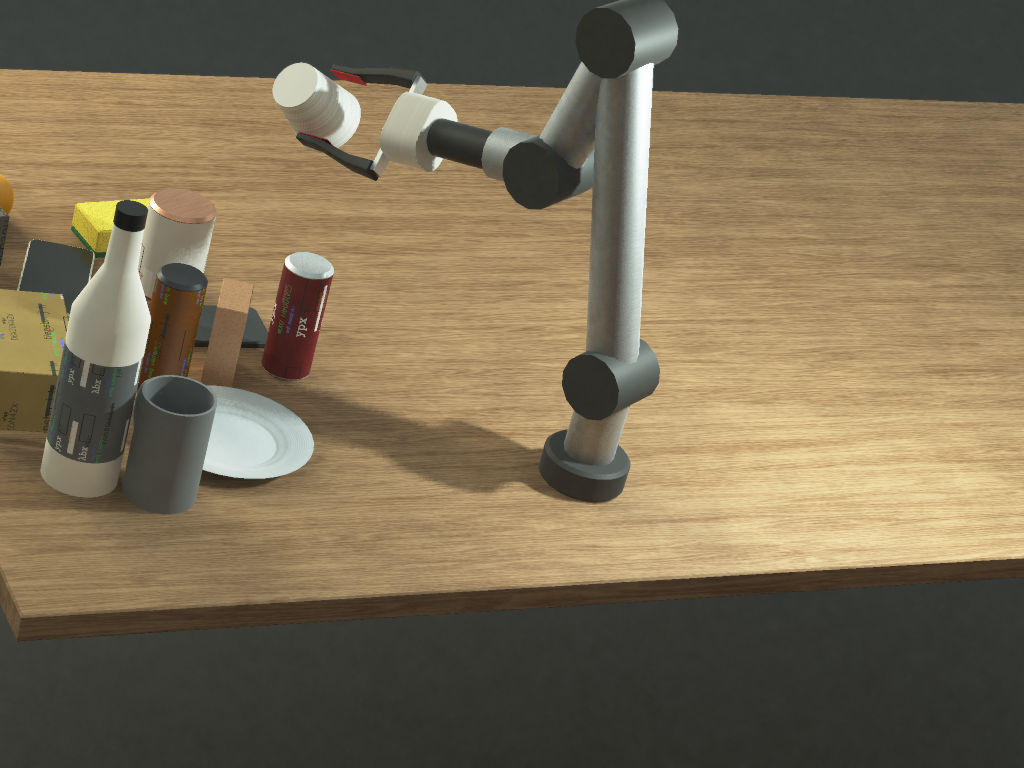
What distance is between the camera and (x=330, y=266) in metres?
2.981

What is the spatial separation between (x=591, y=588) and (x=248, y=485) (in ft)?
1.177

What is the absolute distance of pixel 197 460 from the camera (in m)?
2.736

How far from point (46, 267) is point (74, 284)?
4.2cm

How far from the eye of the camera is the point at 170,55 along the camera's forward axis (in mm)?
5551

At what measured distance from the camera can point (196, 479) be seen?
9.033ft

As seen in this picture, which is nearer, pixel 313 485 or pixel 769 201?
pixel 313 485

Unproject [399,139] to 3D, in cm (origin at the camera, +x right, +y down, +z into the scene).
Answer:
(-11.8, -25.7, 297.0)

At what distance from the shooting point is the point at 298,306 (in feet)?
9.755

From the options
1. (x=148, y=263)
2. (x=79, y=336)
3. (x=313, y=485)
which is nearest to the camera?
(x=79, y=336)

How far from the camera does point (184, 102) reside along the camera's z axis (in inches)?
139.57

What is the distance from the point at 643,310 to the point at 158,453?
0.830 meters

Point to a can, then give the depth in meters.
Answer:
[297,316], 2.979 meters

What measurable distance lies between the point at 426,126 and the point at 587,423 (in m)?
0.355

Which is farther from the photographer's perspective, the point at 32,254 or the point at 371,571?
the point at 32,254

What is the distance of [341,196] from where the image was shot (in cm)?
342.8

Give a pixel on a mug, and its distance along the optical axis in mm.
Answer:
[168,443], 2709 mm

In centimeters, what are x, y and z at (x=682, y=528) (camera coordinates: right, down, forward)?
(17.9, 15.1, 296.2)

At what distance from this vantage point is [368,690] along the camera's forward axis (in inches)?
154.74
